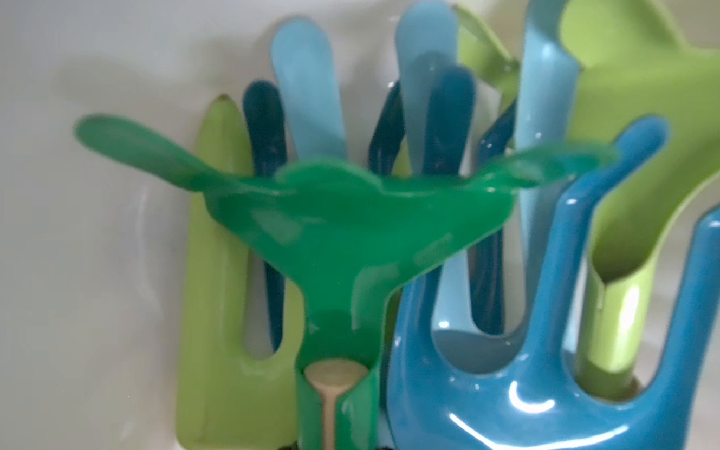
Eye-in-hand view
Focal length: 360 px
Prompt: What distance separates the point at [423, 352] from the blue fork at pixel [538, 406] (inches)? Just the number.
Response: 1.2

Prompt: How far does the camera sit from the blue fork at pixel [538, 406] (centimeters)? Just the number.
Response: 9.3

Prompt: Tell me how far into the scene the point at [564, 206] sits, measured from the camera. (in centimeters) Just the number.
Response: 8.9

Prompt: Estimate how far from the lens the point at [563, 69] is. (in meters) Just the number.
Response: 0.091

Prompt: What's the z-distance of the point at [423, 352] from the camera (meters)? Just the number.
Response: 0.092

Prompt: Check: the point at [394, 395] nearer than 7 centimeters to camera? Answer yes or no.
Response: no

